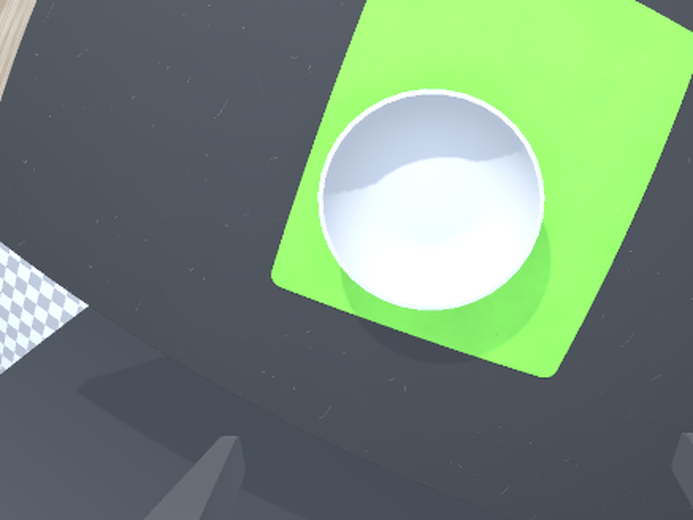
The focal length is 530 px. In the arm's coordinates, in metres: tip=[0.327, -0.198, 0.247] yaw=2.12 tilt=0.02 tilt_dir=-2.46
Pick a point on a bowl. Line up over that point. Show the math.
Bowl: pixel (430, 198)
Spot straight below the gripper: (428, 175)
Offset right in the image ~ 0.002 m
Offset up in the image ~ -0.015 m
Image right, in the arm's axes = (cos(yaw), sin(yaw)) = (cos(2.12), sin(2.12)) = (-0.522, 0.853)
Image up, in the arm's axes = (-sin(yaw), cos(yaw)) = (-0.853, -0.522)
Move = offset right * image right + offset up * image up = 0.002 * (-0.522, 0.853) + (-0.015) * (-0.853, -0.522) = (0.012, 0.010) m
Target = tip + move = (0.327, -0.198) + (0.012, 0.010) = (0.339, -0.188) m
Distance to move = sqrt(0.012**2 + 0.010**2) = 0.016 m
Lined up already (within 0.02 m)? 0.016 < 0.02, so yes
